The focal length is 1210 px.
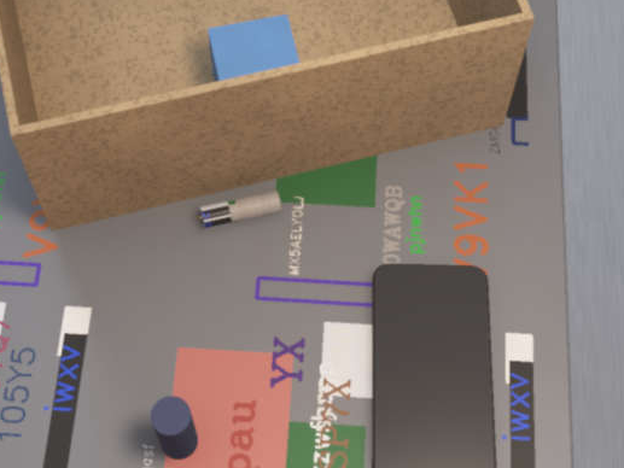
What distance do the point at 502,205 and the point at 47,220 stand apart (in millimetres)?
286

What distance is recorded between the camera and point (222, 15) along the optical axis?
2.723 ft

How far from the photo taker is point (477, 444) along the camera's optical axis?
27.43 inches

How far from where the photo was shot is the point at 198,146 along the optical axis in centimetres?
71.7

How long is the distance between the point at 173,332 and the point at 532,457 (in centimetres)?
22.5

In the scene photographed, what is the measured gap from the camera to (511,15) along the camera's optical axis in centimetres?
71.1

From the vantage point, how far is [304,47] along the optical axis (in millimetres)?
819

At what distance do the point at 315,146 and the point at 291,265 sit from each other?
0.249 ft

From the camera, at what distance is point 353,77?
694 millimetres

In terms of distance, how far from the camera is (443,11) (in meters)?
0.83

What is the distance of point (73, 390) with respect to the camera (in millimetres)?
717

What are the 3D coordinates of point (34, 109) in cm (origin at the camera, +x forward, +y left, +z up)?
(78.3, 18.1, 8.1)

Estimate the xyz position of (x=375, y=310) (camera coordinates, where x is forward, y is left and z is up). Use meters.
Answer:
(0.732, -0.039, -0.046)

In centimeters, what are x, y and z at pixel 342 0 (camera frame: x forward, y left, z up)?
(83.6, -2.1, 16.2)

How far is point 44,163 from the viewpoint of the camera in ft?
2.25

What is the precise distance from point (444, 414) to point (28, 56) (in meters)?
0.37
